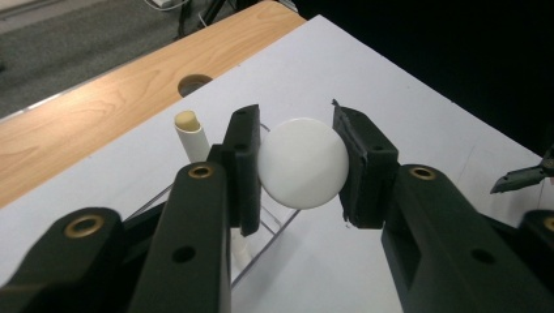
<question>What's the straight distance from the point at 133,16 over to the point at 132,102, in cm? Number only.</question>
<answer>125.5</answer>
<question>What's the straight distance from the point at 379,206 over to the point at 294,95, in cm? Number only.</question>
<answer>28.0</answer>
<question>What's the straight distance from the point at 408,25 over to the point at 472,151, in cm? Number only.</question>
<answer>31.3</answer>
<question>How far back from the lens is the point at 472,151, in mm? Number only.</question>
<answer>368</answer>
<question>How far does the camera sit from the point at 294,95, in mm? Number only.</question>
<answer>354</answer>
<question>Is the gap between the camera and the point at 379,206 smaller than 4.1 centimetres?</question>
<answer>Nope.</answer>
